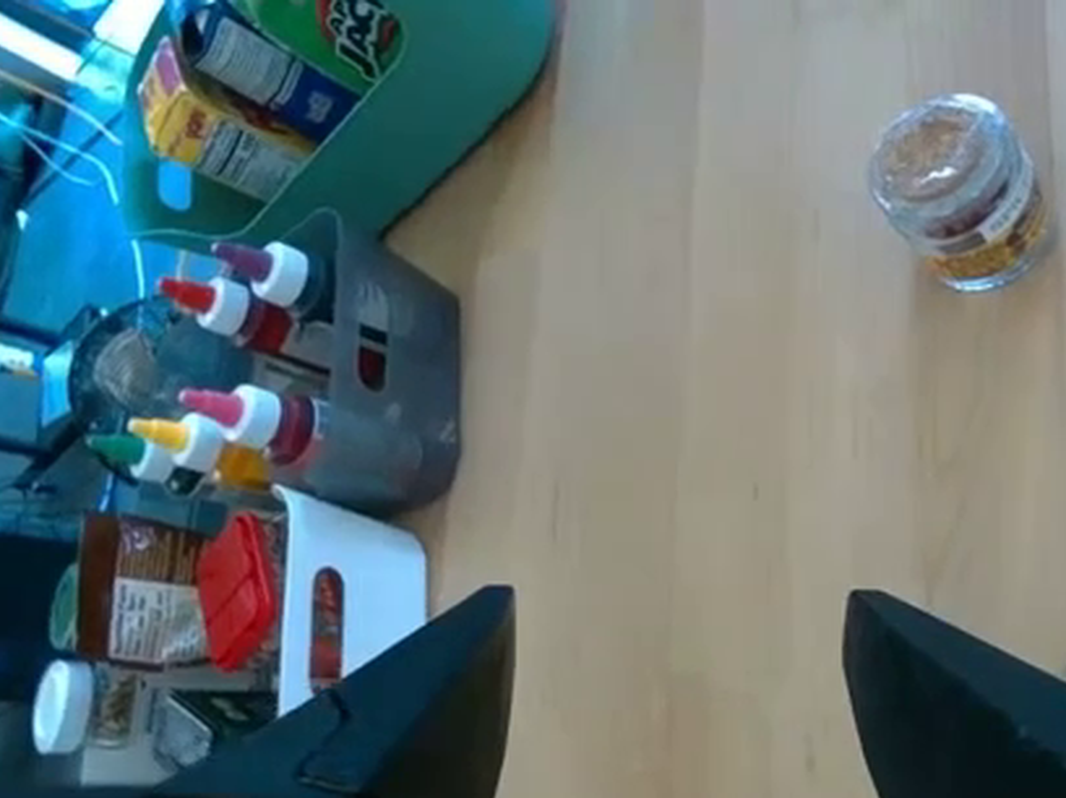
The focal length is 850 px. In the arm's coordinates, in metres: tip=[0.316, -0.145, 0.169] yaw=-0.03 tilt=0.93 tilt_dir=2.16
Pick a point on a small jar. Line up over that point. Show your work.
Small jar: pixel (952, 178)
Spot straight below the gripper: (1014, 718)
Offset right in the picture ≈ 0.022 m (measured parallel to the ground, though from here the point appears left of the landing spot)
Offset up in the picture ≈ 0.139 m
Picture right, in the arm's axes = (cos(yaw), sin(yaw)) = (cos(-0.03), sin(-0.03)) = (1.000, -0.030)
Picture up, in the arm's axes = (-sin(yaw), cos(yaw)) = (0.030, 1.000)
Move = offset right × picture right + offset up × picture up = 0.022 × (1.000, -0.030) + 0.139 × (0.030, 1.000) = (0.026, 0.138) m
Goal = tip + move = (0.316, -0.145) + (0.026, 0.138) = (0.342, -0.007) m
Length of the move = √(0.026² + 0.138²) = 0.140 m
Lined up before moving (within 0.02 m)? 0.140 ≥ 0.02, so no
